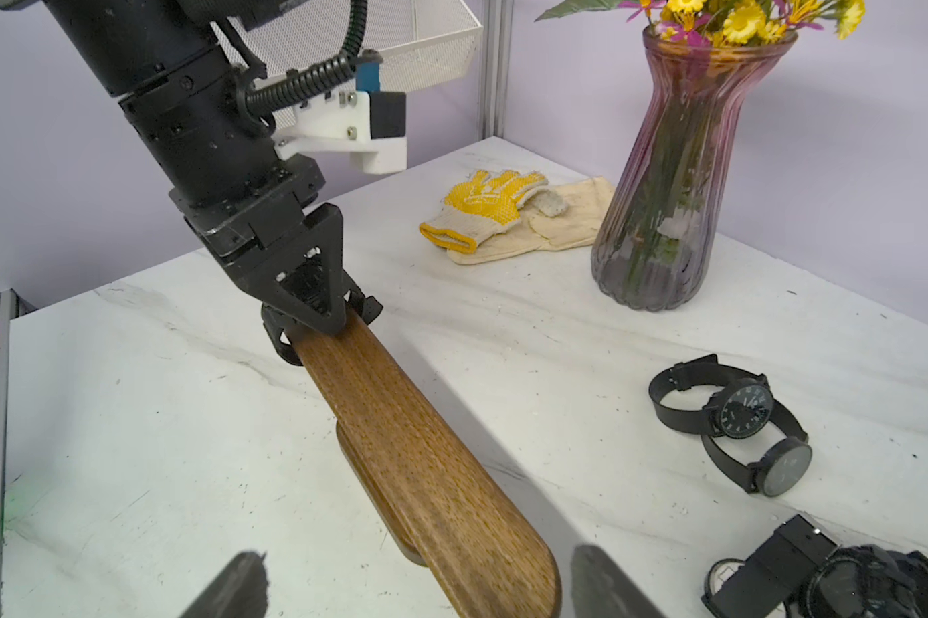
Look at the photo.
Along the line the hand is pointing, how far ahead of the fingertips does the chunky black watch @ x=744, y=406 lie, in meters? about 0.185 m
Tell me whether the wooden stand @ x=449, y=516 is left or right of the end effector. right
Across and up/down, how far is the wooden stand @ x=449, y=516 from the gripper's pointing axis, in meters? right by 0.016 m and down by 0.085 m
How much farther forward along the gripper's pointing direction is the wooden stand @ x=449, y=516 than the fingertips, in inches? about 3.5 in
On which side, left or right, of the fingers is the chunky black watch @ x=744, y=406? right
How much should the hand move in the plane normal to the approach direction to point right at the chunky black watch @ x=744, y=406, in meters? right by 0.222 m and down by 0.099 m
